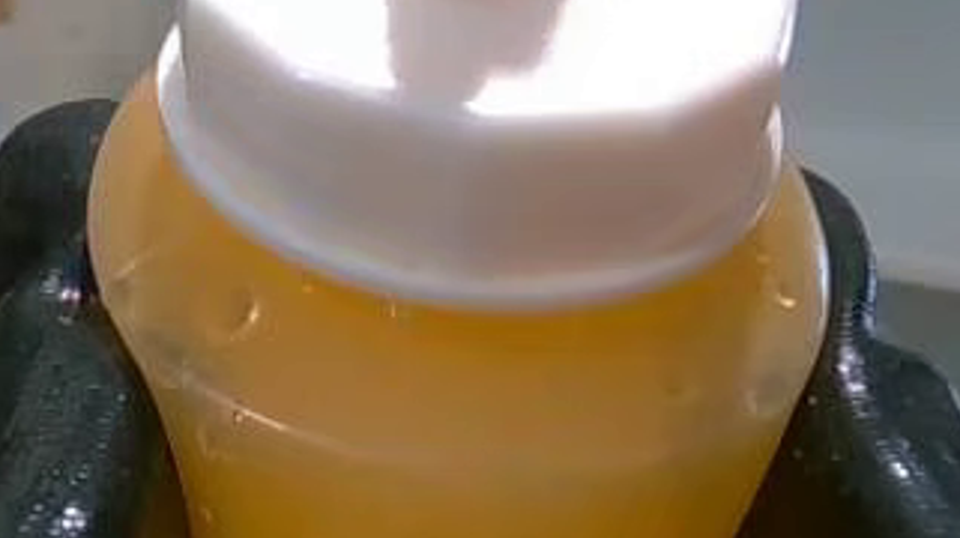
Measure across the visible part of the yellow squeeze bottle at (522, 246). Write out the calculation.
Real size ≈ 4.2 cm
Edge pixels: (104, 289), (812, 217)
Apparent size = √((812 − 104)² + (289 − 217)²) = 712 px
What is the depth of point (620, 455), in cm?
6.4
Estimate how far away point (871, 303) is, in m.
0.07
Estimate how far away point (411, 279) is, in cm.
6.0
